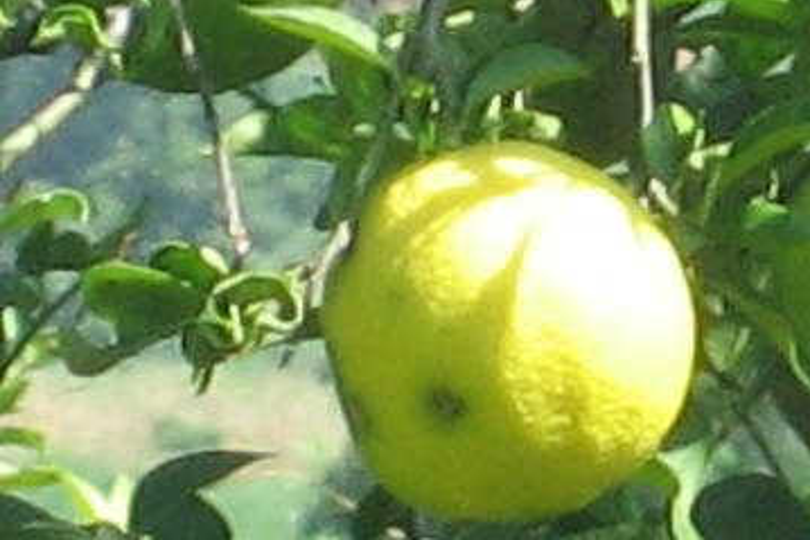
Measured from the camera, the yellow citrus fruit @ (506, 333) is 1189mm away.
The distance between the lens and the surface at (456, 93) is 1244mm.
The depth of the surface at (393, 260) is 1194mm.
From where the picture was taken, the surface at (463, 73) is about 1257mm away.
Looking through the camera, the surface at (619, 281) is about 1197mm away.
